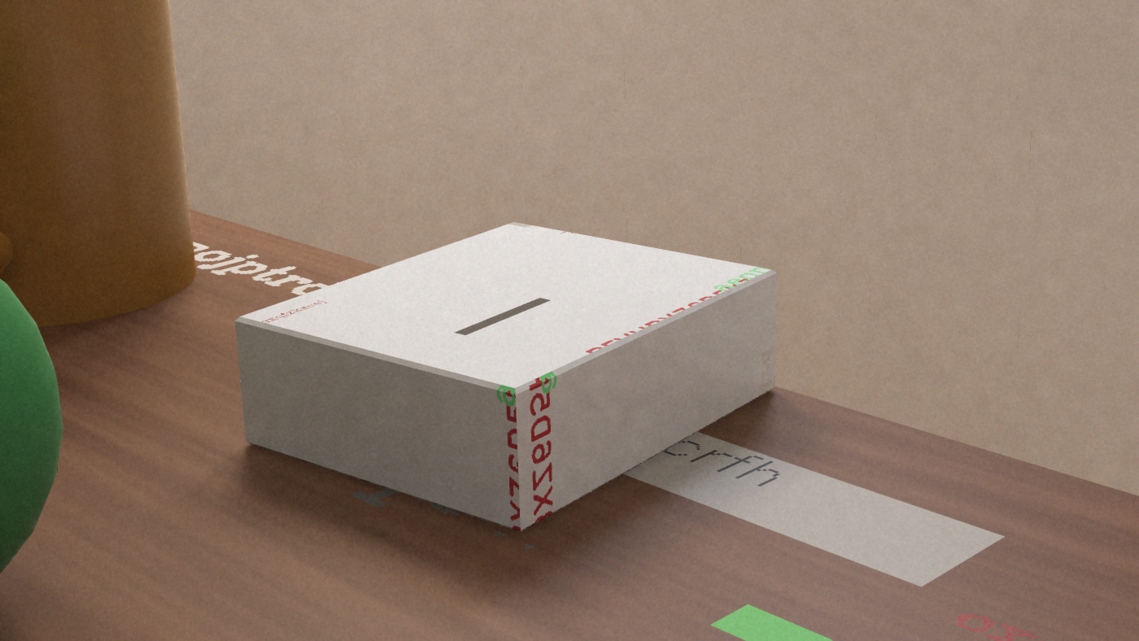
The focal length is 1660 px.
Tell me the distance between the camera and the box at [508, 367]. 0.291 metres
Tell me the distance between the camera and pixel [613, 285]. 0.335 metres
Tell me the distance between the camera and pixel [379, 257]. 0.876 metres
